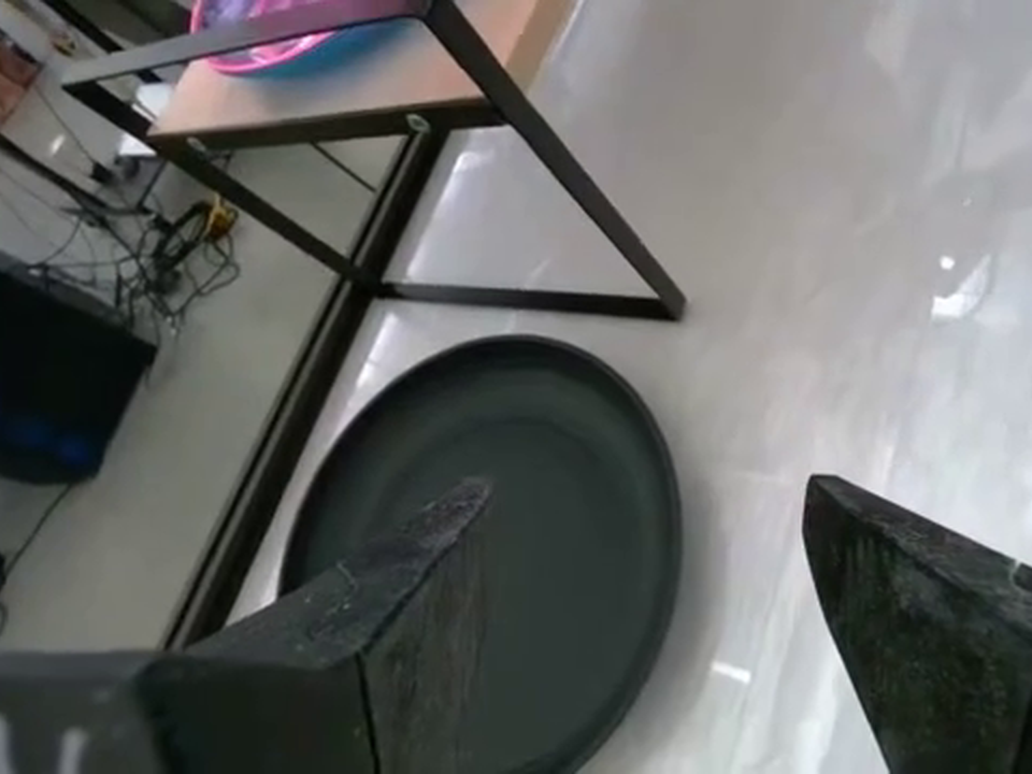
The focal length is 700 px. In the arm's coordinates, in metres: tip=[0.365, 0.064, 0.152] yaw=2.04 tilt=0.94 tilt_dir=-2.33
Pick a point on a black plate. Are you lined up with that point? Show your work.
Black plate: pixel (512, 411)
Going straight down, the gripper lands at: (821, 660)
Error right in the image ~ -0.122 m
Error up in the image ~ 0.117 m
Image right, in the arm's axes = (cos(yaw), sin(yaw)) = (cos(2.04), sin(2.04)) = (-0.452, 0.892)
Image up, in the arm's axes = (-sin(yaw), cos(yaw)) = (-0.892, -0.452)
Move = error right * image right + error up * image up = -0.122 * (-0.452, 0.892) + 0.117 * (-0.892, -0.452) = (-0.049, -0.162) m
Goal = tip + move = (0.365, 0.064) + (-0.049, -0.162) = (0.316, -0.098) m
Length of the move = sqrt((-0.049)**2 + (-0.162)**2) = 0.169 m
Lined up (within 0.02 m)? 0.169 >= 0.02, so no
